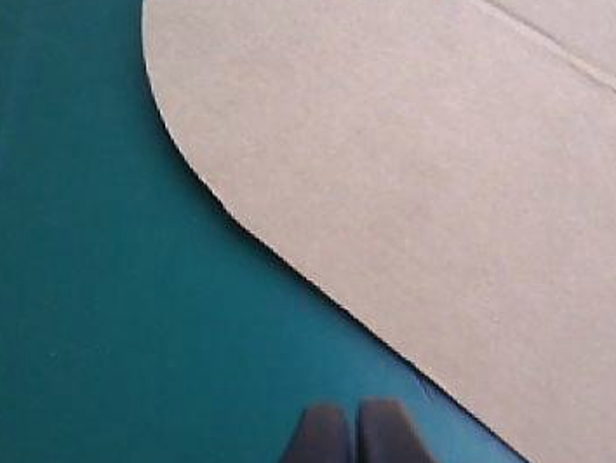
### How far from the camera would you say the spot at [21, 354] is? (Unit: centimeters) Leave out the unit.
24.5

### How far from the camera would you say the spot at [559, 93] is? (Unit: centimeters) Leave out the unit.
24.4

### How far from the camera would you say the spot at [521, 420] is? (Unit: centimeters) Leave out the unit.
21.2

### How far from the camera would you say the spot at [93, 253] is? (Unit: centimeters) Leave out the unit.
25.3

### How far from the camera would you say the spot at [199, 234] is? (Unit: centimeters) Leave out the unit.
24.8

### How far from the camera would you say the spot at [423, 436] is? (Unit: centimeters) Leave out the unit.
21.5

